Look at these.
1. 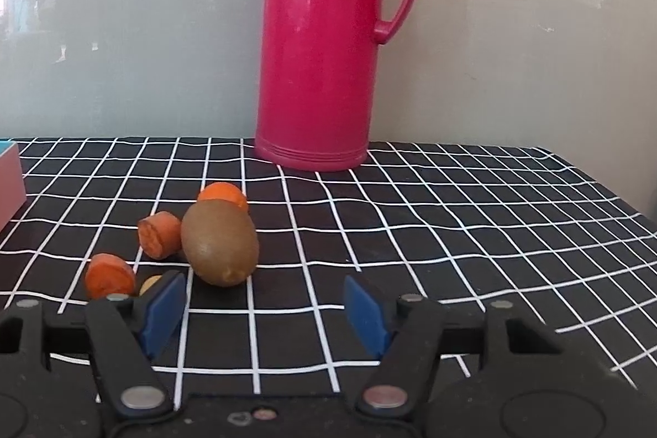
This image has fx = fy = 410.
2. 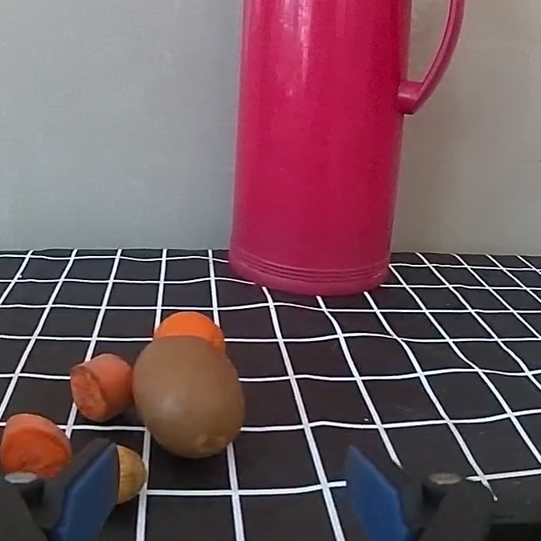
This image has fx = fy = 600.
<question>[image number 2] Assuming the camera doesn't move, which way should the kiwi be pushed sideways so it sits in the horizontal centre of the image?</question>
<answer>Right</answer>
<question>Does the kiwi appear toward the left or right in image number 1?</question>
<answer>Left</answer>
